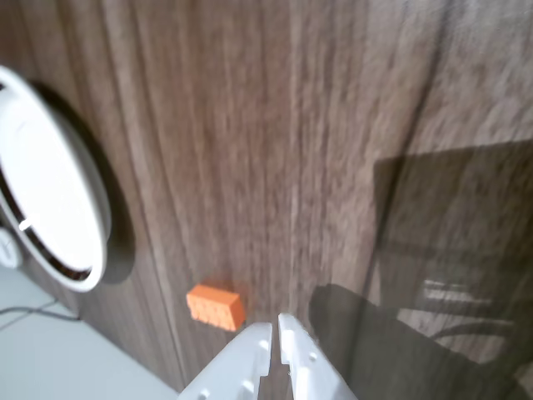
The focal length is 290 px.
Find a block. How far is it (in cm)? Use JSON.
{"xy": [217, 307], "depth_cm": 17.0}
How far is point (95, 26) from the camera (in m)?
0.149
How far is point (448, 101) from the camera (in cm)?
7.9
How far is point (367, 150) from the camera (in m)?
0.096
